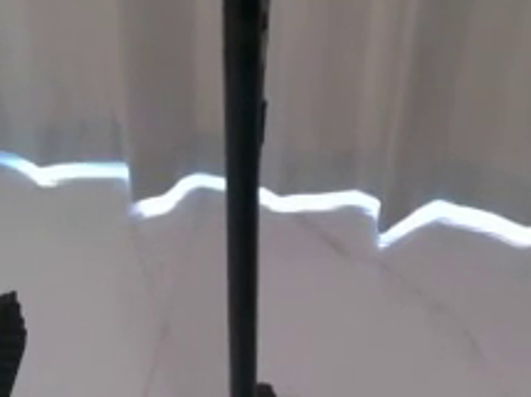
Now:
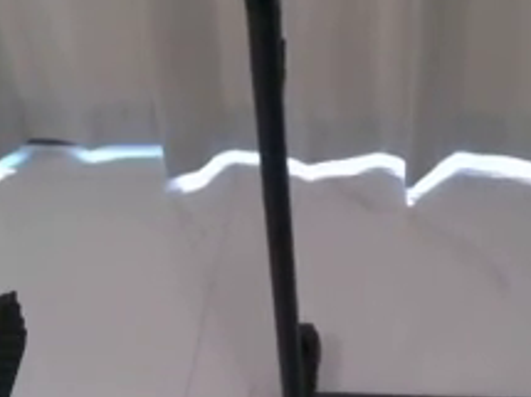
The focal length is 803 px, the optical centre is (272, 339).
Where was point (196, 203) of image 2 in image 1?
[156, 231]
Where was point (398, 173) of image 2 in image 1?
[372, 215]
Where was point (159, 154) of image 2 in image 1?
[122, 173]
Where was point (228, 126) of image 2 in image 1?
[197, 149]
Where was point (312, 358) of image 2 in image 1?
out of view
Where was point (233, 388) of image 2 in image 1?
out of view
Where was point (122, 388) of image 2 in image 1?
out of view
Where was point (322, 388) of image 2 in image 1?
out of view
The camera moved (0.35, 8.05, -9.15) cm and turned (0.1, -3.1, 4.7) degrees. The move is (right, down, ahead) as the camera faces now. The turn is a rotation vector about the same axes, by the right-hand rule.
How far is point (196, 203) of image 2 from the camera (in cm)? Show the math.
Match in image 1: (156, 231)
Lens distortion: small
Corrected for the turn = (156, 231) rotated by (-0.1, 3.1, -4.7) degrees = (192, 241)
Shift in y = 241 − 203 = 38 px
Pixels from centre = 241 − 339 = -98 px
Depth = (focal length × move down − pixels from centre × move ahead) / shift = (803 × 8.05 − (-98) × (-9.15)) / 38 = (6464.15 − 896.7) / 38 = 5567.45 / 38 = 146.5 cm
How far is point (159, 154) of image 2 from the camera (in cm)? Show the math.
Match in image 1: (122, 173)
Lens distortion: small
Corrected for the turn = (122, 173) rotated by (-0.1, 3.1, -4.7) degrees = (154, 187)
Shift in y = 187 − 154 = 33 px
Pixels from centre = 187 − 339 = -152 px
Depth = (focal length × move down − pixels from centre × move ahead) / shift = (803 × 8.05 − (-152) × (-9.15)) / 33 = (6464.15 − 1390.8) / 33 = 5073.35 / 33 = 153.7 cm
